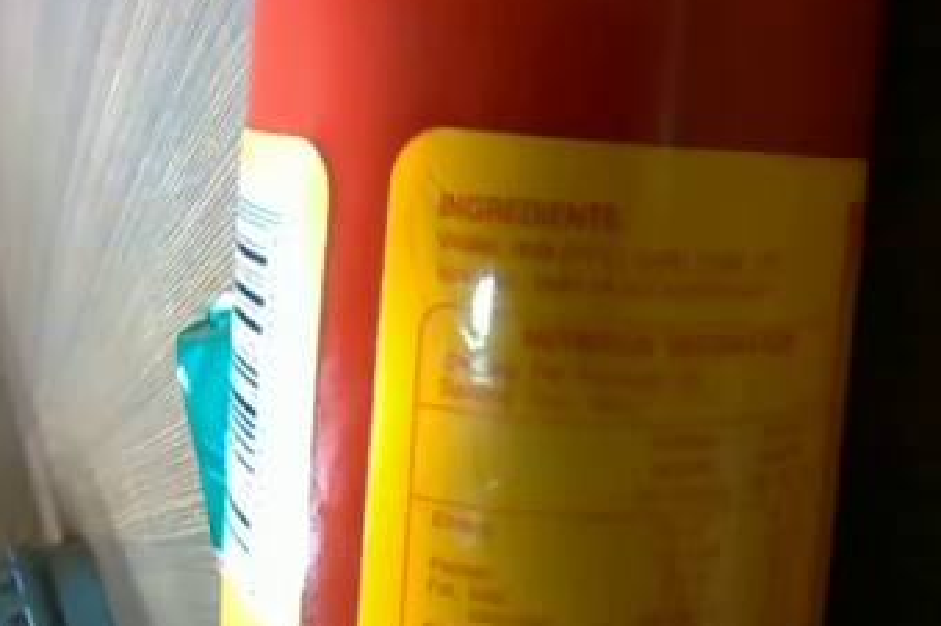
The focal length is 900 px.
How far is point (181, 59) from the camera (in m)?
0.212
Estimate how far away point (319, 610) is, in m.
0.068
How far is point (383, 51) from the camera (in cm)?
6.1
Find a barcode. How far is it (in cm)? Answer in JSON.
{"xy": [258, 222], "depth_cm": 7.0}
